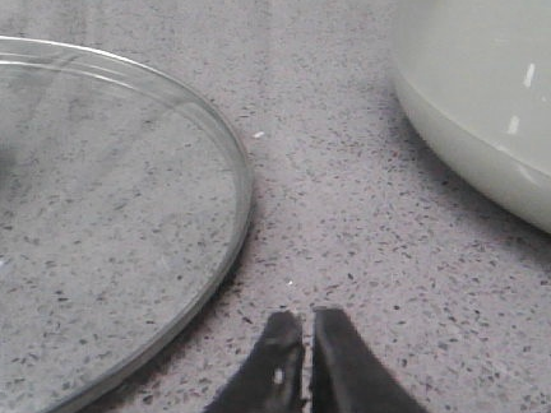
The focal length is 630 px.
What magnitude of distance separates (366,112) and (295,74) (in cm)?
5.3

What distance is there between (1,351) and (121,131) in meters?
0.123

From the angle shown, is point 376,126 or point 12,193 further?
point 376,126

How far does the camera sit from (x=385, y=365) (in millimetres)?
174

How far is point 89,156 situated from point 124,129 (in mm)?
26

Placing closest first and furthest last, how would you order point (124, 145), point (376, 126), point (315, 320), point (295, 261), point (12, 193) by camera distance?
1. point (315, 320)
2. point (295, 261)
3. point (12, 193)
4. point (124, 145)
5. point (376, 126)

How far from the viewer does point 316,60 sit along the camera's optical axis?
0.354 meters

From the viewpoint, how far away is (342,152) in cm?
26.9

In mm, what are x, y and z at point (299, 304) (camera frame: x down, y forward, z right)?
(30, 192, 7)

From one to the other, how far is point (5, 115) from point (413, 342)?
19.9 centimetres

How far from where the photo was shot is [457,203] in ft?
0.793

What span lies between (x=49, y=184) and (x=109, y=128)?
4.7 centimetres

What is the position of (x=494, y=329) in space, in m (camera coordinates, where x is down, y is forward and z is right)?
(0.037, 0.187, 0.066)

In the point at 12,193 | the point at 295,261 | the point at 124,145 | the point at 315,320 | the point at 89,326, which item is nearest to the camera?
the point at 315,320

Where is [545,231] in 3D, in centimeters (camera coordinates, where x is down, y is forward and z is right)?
(0.9, 22.8, 9.9)

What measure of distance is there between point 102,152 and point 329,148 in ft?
0.308

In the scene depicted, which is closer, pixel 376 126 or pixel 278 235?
pixel 278 235

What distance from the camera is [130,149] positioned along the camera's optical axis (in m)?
0.260

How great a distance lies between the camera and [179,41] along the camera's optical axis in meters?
0.364

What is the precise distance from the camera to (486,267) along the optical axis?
211 millimetres

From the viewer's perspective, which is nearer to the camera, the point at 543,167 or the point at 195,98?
the point at 543,167

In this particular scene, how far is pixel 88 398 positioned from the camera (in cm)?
15.9

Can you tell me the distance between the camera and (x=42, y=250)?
0.205 m
